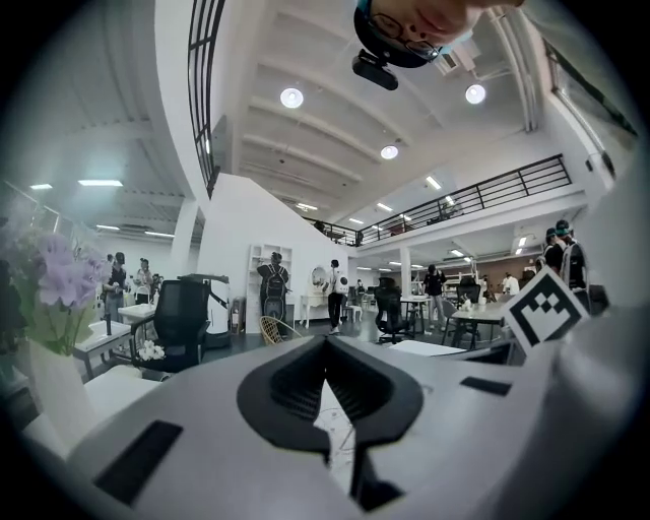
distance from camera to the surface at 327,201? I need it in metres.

10.06 m.

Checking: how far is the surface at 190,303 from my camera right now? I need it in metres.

1.18 m.

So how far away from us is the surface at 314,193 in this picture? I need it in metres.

9.17 m.

